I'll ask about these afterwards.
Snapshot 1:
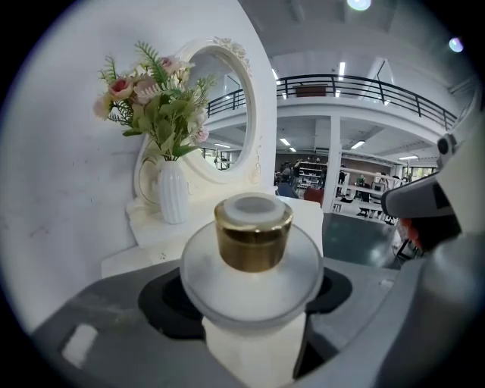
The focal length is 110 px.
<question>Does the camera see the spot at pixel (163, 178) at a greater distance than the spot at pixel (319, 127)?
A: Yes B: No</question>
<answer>B</answer>
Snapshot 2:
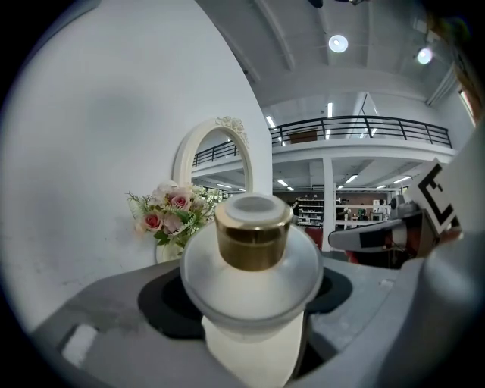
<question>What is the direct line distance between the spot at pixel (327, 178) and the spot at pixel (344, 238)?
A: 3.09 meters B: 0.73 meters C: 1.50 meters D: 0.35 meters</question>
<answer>A</answer>
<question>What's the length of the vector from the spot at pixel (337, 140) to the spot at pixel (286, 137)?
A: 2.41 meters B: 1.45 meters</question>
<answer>B</answer>
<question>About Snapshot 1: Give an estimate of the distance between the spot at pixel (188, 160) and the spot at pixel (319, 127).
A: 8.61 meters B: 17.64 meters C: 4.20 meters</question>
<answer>C</answer>
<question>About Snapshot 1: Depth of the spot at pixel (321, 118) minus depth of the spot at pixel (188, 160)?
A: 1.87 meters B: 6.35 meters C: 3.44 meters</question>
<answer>A</answer>
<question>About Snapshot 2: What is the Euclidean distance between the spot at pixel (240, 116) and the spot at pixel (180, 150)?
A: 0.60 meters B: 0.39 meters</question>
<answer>A</answer>
